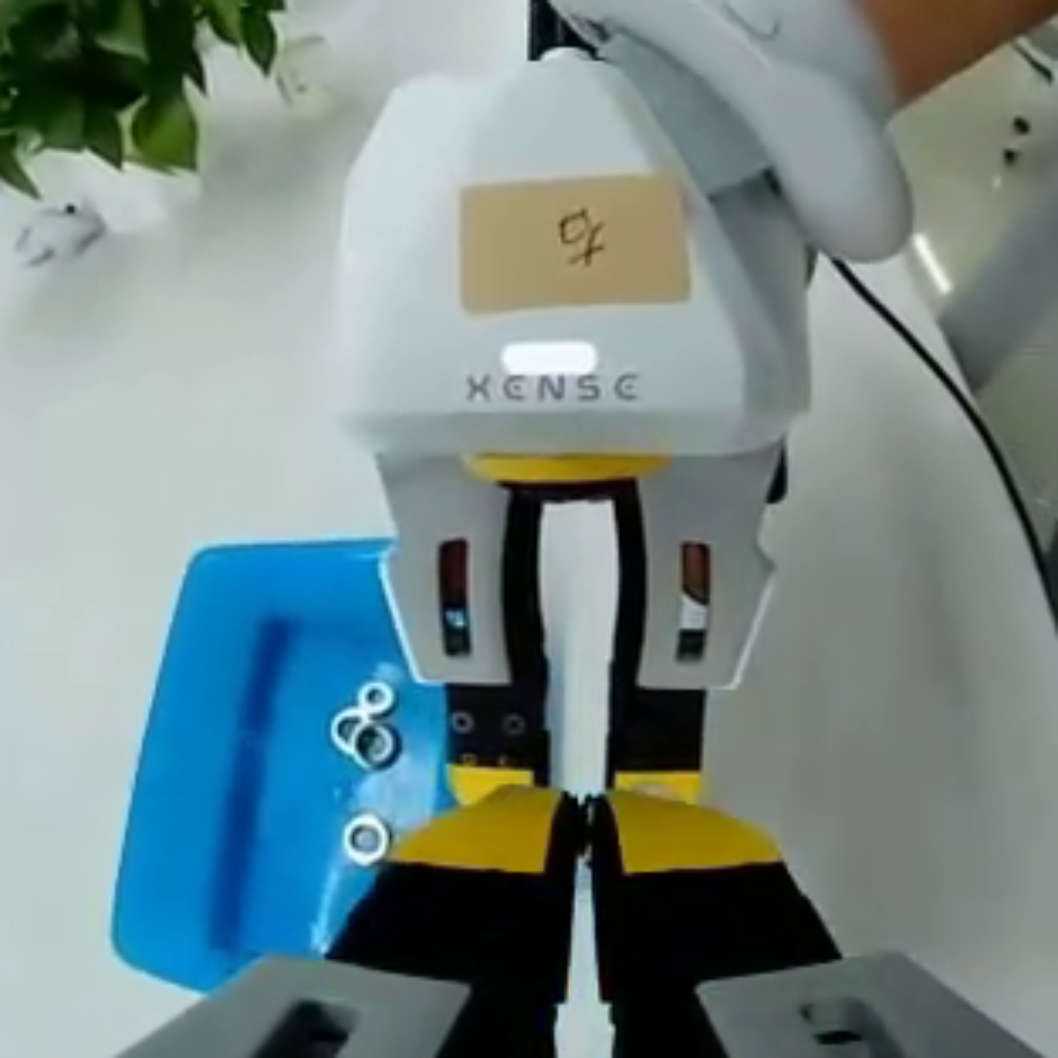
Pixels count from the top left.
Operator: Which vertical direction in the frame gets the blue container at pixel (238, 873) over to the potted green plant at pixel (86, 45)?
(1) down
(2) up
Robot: (2)
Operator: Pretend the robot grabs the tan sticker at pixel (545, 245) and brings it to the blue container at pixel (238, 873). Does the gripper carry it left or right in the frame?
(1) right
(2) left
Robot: (2)
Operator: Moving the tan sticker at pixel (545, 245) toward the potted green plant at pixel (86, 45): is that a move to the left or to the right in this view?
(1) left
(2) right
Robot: (1)
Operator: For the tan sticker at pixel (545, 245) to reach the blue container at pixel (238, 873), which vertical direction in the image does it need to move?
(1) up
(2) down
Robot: (2)
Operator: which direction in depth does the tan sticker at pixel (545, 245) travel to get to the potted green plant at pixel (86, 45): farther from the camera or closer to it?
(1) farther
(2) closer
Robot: (1)
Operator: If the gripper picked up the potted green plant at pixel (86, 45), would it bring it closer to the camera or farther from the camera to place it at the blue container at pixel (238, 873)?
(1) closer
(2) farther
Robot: (1)
